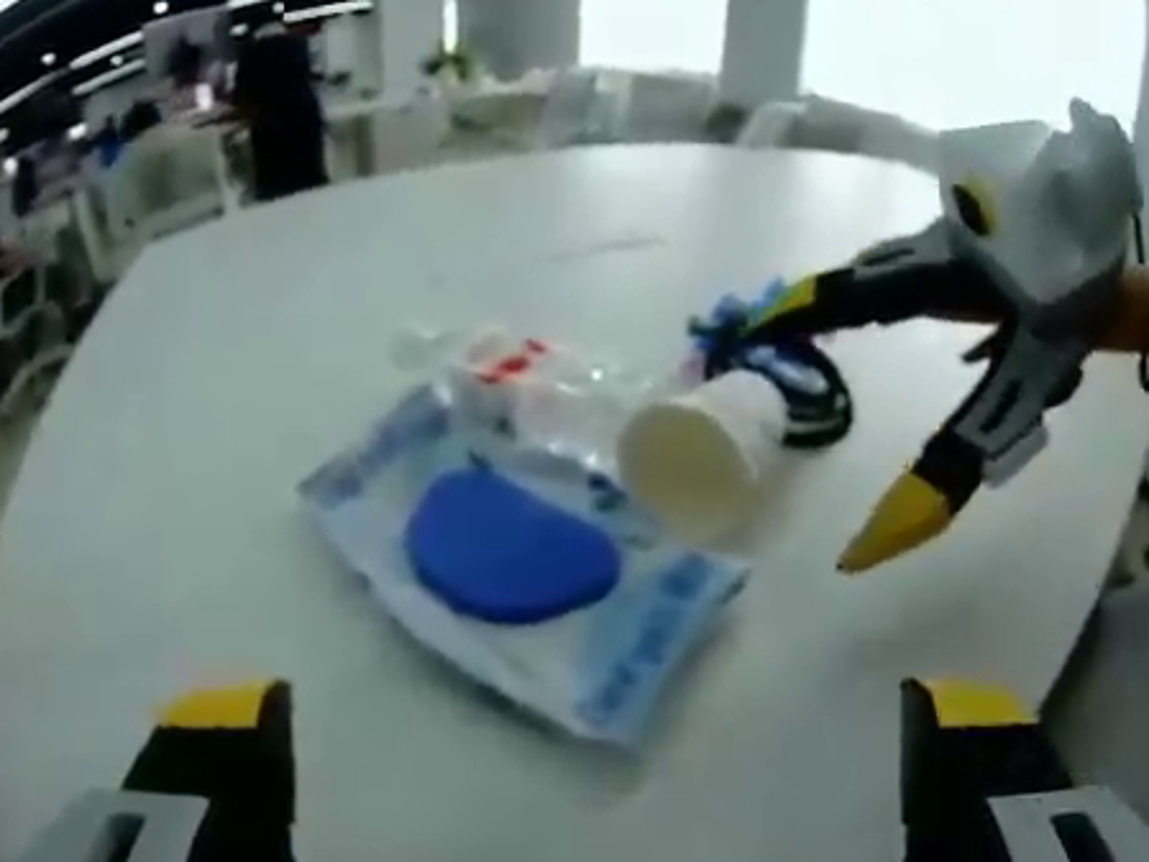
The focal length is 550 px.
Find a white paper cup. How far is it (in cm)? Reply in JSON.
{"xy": [699, 451], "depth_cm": 23.9}
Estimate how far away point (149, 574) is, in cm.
22.6
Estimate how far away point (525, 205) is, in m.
0.698
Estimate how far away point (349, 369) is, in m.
0.377
